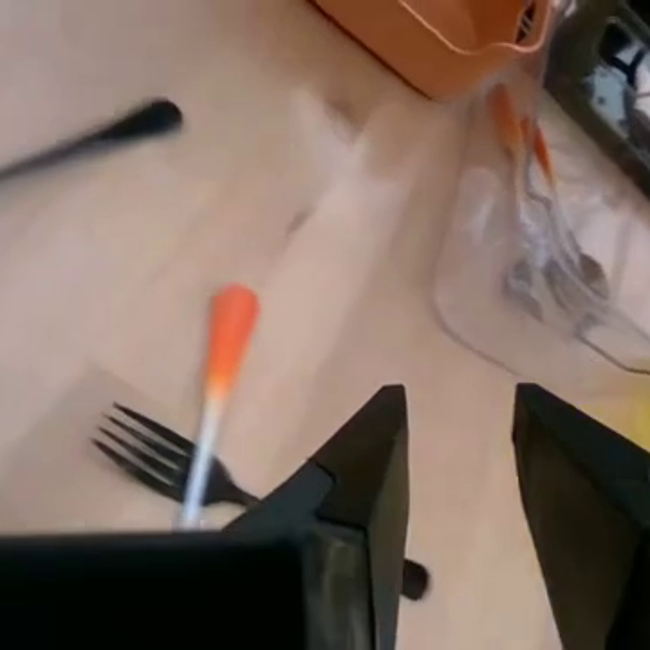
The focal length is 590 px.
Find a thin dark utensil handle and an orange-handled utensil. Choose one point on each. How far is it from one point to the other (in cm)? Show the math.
Thin dark utensil handle: at (152, 120), depth ≈ 28.5 cm
Orange-handled utensil: at (235, 300), depth ≈ 28.1 cm
Gap in the image plane ≈ 9.8 cm
Depth gap = 28.5 - 28.1 = 0.4 cm
Distance = √(gap in the image plane² + depth gap²) = √(9.8² + 0.4²) = 9.8 cm
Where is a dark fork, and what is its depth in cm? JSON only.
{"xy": [143, 445], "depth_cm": 23.9}
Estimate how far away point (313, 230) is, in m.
0.323
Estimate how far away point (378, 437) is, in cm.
8.1
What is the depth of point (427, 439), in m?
0.326
